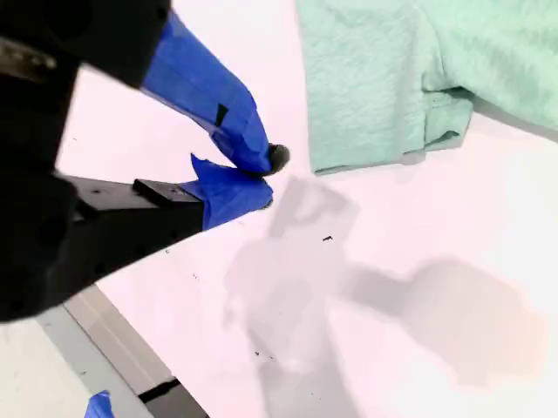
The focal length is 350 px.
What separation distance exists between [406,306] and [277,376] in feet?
0.260

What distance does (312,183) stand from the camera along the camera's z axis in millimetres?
161

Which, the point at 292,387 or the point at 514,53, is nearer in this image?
the point at 514,53

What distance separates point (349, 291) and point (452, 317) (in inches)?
1.70

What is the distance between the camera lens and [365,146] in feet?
0.477

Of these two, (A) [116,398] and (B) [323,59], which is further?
(A) [116,398]

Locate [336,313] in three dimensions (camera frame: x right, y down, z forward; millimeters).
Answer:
(26, 47, 160)

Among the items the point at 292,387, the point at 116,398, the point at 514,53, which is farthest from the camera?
the point at 116,398

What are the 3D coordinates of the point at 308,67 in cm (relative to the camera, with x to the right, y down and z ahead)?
(1.2, -6.6, 15.5)

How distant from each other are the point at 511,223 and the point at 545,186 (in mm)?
16

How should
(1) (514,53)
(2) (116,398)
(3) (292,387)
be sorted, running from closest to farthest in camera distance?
(1) (514,53), (3) (292,387), (2) (116,398)

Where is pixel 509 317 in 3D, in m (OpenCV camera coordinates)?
(0.085, 0.039, 0.127)

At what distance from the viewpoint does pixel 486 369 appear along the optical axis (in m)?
0.133

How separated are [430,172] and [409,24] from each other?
0.192 ft

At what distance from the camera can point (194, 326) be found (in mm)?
204

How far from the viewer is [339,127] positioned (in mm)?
150

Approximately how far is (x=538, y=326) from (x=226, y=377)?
15.3 cm

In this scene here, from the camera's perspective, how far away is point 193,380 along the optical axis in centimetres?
20.8

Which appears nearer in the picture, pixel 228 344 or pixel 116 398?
pixel 228 344

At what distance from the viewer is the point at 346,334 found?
0.159 meters

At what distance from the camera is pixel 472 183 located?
0.425 feet

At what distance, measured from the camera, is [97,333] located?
0.306m

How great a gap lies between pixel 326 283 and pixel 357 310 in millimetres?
18
